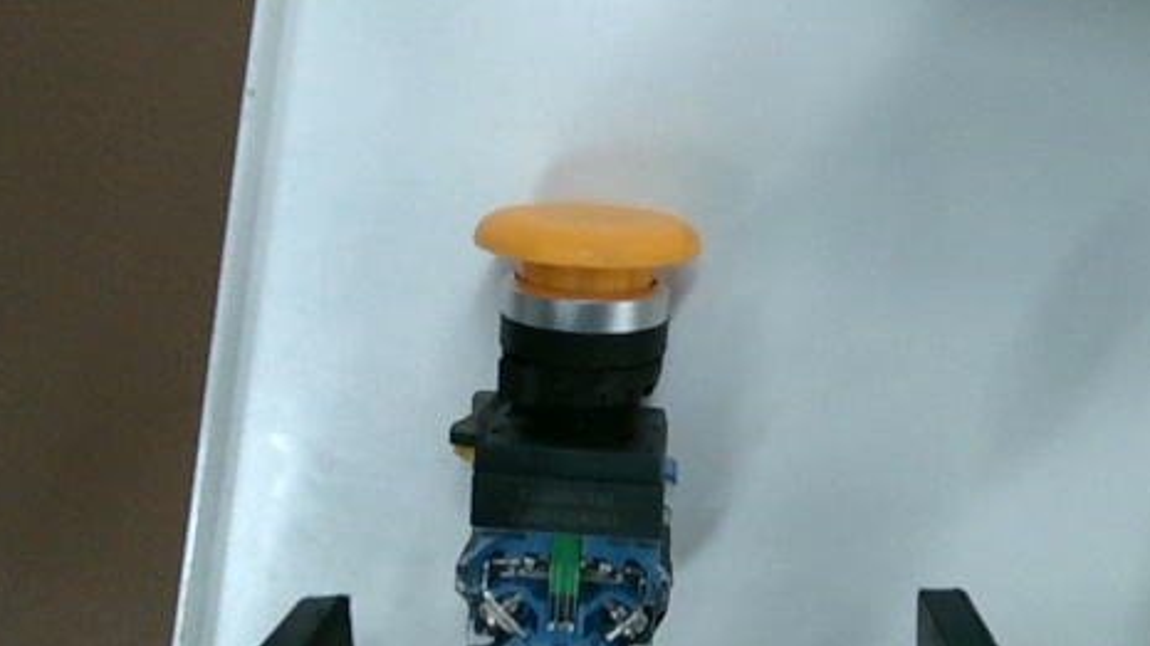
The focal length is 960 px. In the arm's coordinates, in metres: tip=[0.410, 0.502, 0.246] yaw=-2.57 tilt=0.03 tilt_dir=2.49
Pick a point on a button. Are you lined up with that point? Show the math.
Button: at (577, 429)
Where the gripper would land: (639, 558)
Error right in the image ≈ -0.012 m
Error up in the image ≈ 0.022 m
Image right, in the arm's axes = (cos(yaw), sin(yaw)) = (cos(-2.57), sin(-2.57)) = (-0.841, -0.541)
Image up, in the arm's axes = (-sin(yaw), cos(yaw)) = (0.541, -0.841)
Move = error right × image right + error up × image up = -0.012 × (-0.841, -0.541) + 0.022 × (0.541, -0.841) = (0.022, -0.012) m
Goal = tip + move = (0.410, 0.502) + (0.022, -0.012) = (0.432, 0.490) m
Length of the move = √(0.022² + (-0.012)²) = 0.025 m
Lined up (within 0.02 m)? 0.025 ≥ 0.02, so no
